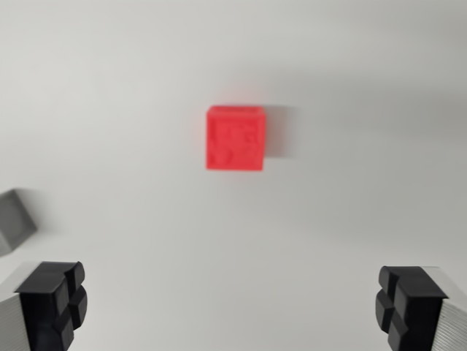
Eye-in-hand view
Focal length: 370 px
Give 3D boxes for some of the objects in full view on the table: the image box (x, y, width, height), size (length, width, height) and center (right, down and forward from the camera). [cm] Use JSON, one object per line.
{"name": "red cube", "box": [207, 106, 59, 64], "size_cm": [5.5, 5.3, 5.2], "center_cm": [0.3, -3.9, 36.3]}

